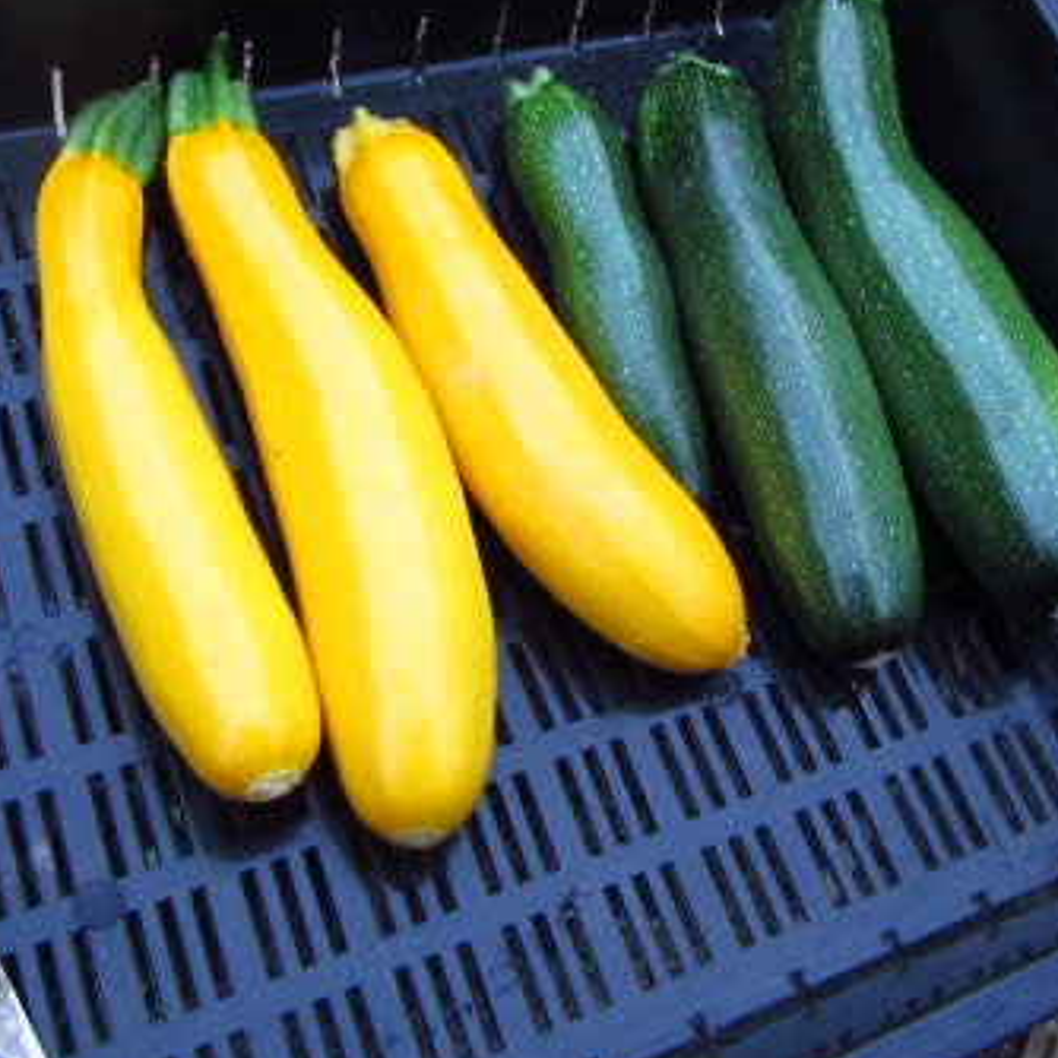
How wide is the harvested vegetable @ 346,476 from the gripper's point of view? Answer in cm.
4.0 cm

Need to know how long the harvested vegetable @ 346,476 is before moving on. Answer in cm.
18.7 cm

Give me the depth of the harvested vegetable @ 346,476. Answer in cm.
63.5 cm

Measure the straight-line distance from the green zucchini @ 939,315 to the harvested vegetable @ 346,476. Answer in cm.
16.1 cm

